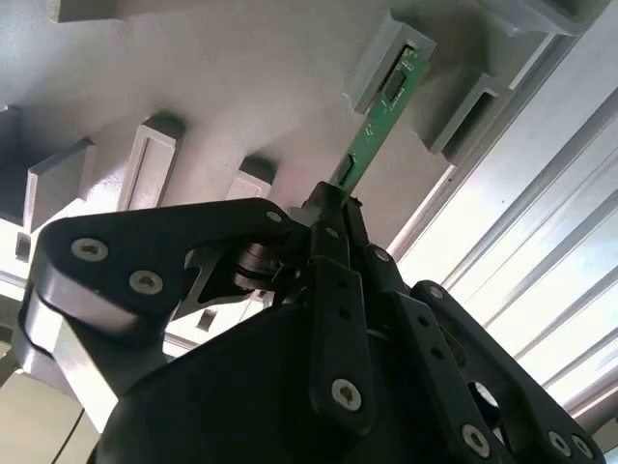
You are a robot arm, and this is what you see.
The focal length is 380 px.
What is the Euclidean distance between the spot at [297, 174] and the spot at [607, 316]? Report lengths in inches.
8.5
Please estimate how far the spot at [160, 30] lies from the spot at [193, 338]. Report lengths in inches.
7.5
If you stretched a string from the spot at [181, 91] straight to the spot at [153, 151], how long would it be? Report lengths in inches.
1.2
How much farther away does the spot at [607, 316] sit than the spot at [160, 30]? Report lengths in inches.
3.2
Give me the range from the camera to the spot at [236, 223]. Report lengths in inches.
4.1
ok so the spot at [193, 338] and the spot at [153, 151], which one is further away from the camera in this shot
spot at [193, 338]
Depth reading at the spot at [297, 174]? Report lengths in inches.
7.4
